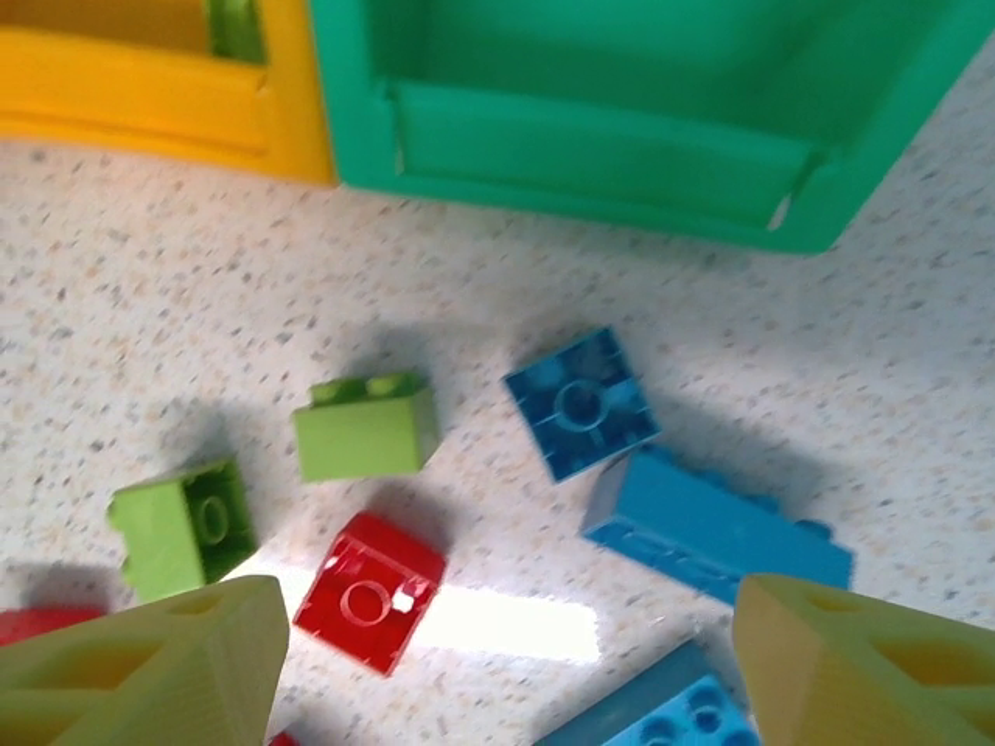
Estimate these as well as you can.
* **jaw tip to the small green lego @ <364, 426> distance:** 7.4 cm
